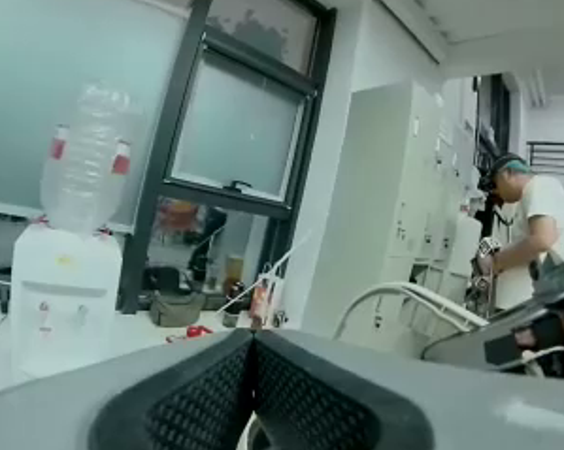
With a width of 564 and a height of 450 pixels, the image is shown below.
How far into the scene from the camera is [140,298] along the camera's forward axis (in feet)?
4.577

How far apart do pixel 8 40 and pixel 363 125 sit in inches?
73.95

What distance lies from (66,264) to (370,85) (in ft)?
6.328

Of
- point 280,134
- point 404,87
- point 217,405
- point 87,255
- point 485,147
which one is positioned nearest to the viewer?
point 217,405

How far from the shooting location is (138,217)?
4.177 ft

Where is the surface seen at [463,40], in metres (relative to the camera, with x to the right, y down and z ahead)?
(1.786, -1.705, 2.180)

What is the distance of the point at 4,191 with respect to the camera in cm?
93.4

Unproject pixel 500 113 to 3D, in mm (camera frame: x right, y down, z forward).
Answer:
(4918, -2316, 5279)

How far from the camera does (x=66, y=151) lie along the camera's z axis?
639 mm

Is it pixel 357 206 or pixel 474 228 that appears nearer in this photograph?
pixel 357 206

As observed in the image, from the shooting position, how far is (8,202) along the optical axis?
3.138 ft

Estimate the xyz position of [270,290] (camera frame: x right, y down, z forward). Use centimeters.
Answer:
(-6.2, 38.3, 164.0)

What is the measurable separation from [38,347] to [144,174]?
890 mm

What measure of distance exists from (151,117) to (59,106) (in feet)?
1.482

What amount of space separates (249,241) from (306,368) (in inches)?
77.62

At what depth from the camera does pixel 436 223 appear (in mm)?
1635

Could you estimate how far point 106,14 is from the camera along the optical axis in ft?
3.323

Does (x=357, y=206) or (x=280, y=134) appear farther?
(x=280, y=134)

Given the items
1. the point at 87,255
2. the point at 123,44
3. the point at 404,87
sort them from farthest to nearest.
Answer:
the point at 404,87 > the point at 123,44 > the point at 87,255

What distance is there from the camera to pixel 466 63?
2207 millimetres

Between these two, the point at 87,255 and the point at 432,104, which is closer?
the point at 87,255

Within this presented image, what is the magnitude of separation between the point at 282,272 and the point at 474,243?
1564 millimetres

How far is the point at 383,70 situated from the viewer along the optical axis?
1.823 meters
